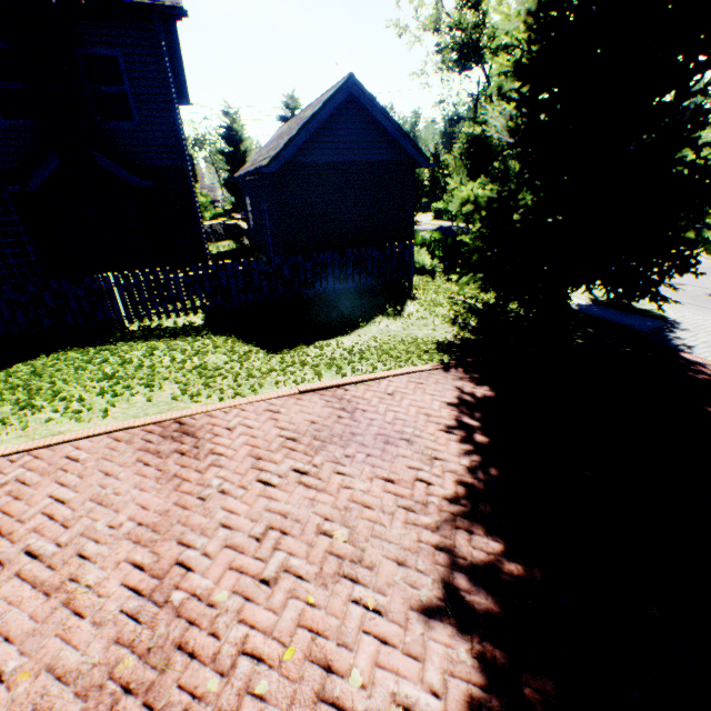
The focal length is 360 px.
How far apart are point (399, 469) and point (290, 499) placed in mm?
1407

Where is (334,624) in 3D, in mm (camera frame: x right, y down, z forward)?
(-165, 2161, 2852)

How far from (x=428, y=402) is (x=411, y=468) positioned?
1731mm

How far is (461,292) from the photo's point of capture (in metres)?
11.9

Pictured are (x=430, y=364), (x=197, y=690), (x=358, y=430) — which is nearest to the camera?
(x=197, y=690)

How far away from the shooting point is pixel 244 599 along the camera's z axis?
9.93 feet

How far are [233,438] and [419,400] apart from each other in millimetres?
3065

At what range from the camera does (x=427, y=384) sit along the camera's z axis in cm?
669

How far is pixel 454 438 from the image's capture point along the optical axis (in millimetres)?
5191

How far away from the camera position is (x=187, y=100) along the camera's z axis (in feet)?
57.4

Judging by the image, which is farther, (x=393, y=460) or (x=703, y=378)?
(x=703, y=378)

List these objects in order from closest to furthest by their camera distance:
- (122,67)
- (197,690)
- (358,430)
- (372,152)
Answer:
1. (197,690)
2. (358,430)
3. (122,67)
4. (372,152)

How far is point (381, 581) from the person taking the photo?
3.19 meters

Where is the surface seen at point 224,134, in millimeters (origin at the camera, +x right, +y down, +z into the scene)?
(-11911, -20121, 32438)

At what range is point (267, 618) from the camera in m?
2.89

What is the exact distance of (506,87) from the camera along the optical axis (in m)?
8.27

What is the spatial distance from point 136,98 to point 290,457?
10.6 metres

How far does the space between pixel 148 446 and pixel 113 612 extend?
7.51 feet

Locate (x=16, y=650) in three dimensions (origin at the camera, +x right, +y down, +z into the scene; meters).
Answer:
(-2.57, 2.23, 2.69)

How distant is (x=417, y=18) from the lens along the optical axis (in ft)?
114

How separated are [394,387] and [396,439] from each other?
5.18ft

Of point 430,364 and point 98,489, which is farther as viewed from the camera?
point 430,364

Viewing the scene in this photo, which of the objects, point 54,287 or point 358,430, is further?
point 54,287
